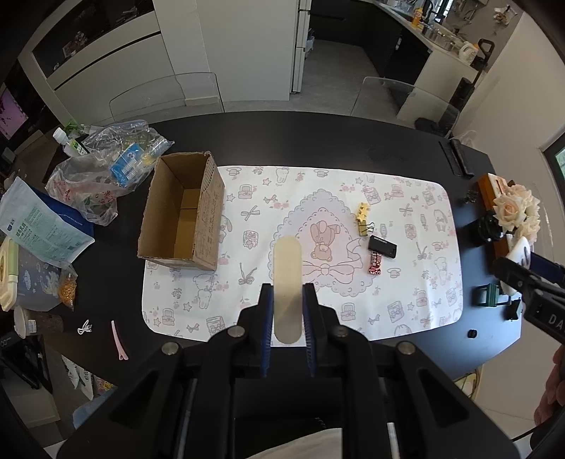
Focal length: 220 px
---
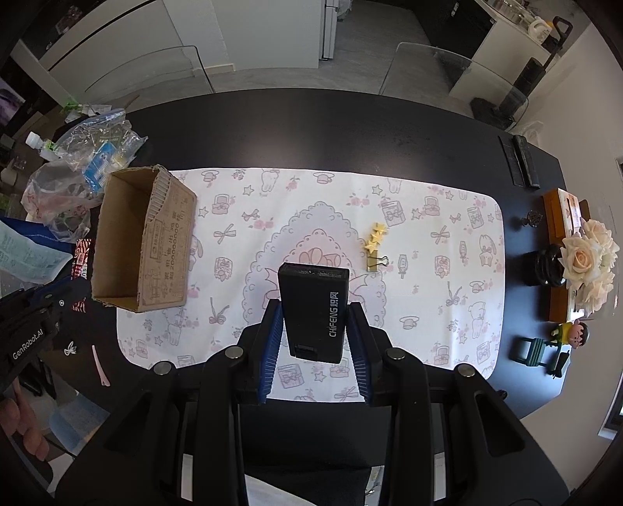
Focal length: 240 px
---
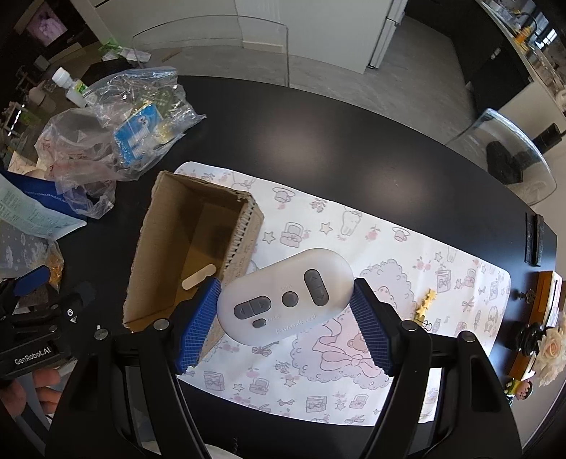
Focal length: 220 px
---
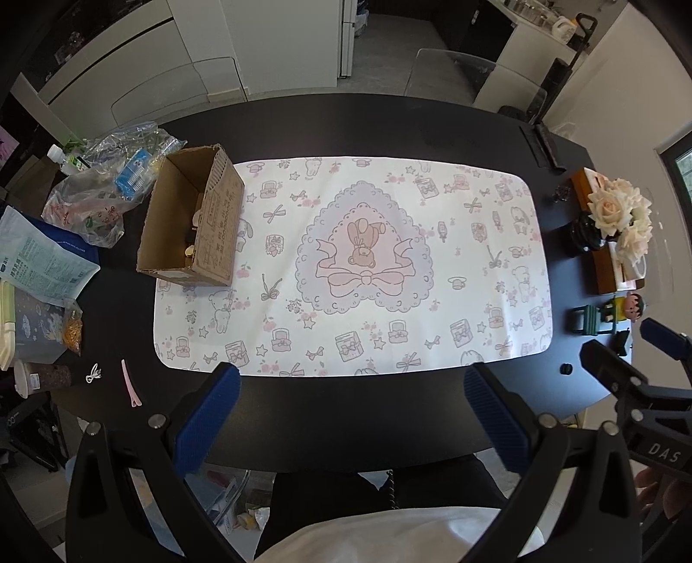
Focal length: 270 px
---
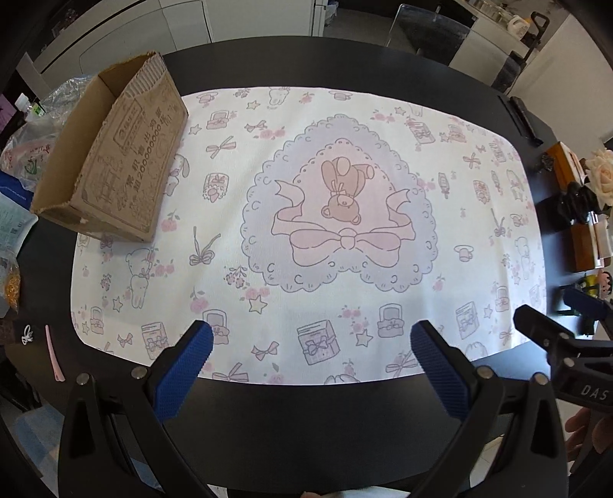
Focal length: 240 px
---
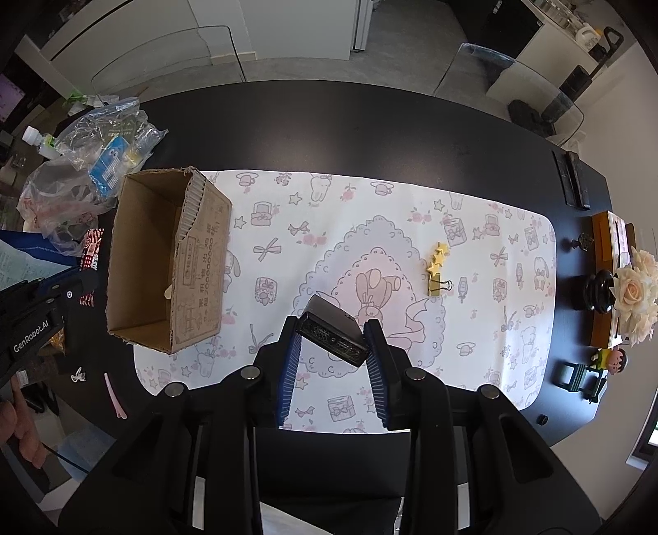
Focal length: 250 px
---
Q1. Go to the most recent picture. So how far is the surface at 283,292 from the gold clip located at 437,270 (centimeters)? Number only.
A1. 22.4

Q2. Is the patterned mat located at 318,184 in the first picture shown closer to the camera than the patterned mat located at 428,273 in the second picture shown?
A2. No.

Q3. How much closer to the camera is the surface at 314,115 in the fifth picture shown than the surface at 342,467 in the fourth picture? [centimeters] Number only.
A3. 9.5

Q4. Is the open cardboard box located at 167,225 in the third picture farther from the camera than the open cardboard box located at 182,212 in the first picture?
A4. No.

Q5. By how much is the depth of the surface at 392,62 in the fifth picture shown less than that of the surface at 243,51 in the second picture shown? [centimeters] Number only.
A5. 80.4

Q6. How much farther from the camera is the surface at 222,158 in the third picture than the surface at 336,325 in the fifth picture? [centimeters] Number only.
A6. 12.9

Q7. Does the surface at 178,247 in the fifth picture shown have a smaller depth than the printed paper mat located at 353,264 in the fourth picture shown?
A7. Yes.

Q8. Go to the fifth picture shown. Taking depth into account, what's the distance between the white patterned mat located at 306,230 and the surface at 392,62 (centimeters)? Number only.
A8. 40.2

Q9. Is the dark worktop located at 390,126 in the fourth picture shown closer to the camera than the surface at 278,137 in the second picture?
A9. No.

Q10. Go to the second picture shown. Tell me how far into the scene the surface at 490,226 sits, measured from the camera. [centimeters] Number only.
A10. 39.5

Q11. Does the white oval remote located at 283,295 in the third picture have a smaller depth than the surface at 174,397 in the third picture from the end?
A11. Yes.

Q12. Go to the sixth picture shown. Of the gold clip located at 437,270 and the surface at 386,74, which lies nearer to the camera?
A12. gold clip located at 437,270

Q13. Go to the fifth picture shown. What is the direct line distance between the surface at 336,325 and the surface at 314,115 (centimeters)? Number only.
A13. 26.8

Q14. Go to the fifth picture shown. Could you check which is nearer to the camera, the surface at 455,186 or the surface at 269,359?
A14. surface at 269,359

